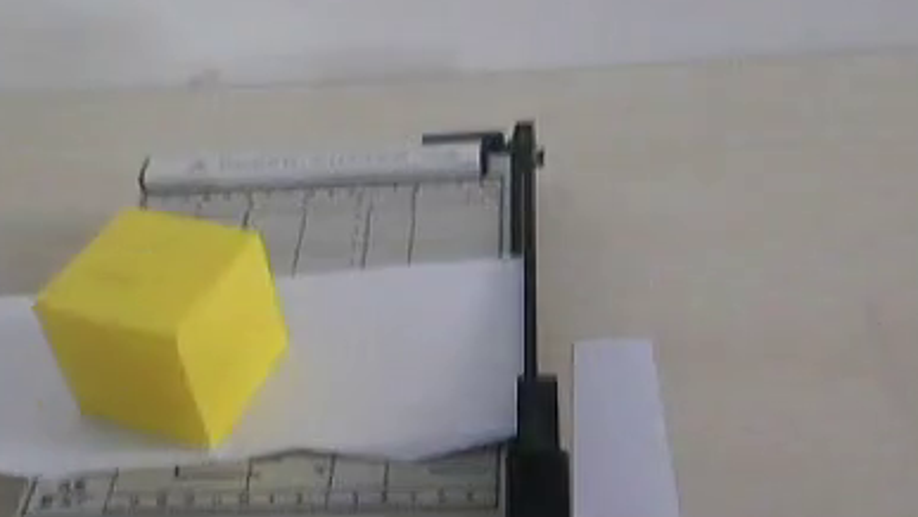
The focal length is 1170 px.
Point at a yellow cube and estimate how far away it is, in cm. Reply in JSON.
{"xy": [162, 321], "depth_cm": 40.0}
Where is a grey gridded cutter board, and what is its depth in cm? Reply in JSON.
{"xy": [259, 513], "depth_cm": 41.1}
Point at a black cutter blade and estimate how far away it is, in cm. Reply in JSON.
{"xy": [537, 513], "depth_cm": 35.7}
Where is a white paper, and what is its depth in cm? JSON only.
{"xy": [387, 354], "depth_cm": 46.1}
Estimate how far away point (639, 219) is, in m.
0.567
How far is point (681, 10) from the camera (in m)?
0.644
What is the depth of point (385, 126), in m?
0.650
